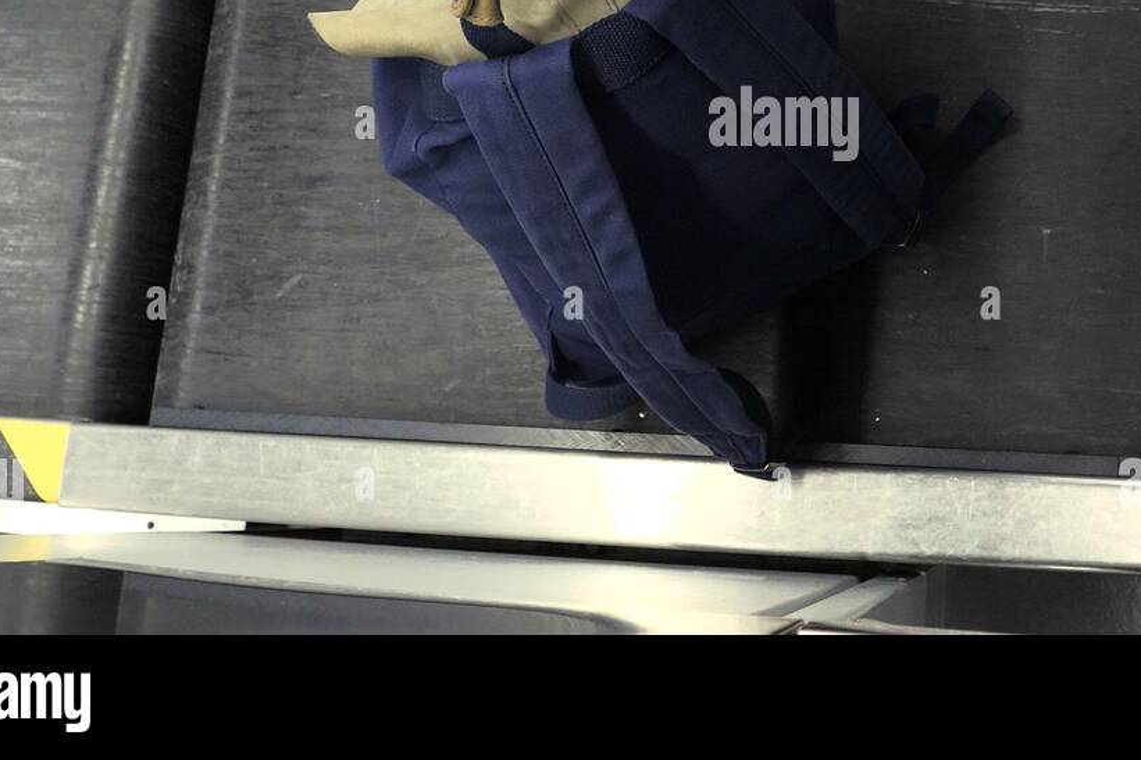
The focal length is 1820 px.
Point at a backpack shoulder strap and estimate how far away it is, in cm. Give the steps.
Pixel: (601, 246)
Edge pixels: (488, 61), (752, 474)
Span in the image = √((752 - 488)² + (474 - 61)²) = 490 px
Physical span ≈ 37.3 cm
Depth = focal length × physical span / span in the image = 1820 × 37.3 / 490 = 138.5 cm
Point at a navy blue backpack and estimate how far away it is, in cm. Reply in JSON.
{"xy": [655, 163], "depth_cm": 144.1}
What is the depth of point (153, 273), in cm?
182.9
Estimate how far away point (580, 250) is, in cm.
139.7
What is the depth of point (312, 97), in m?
1.780
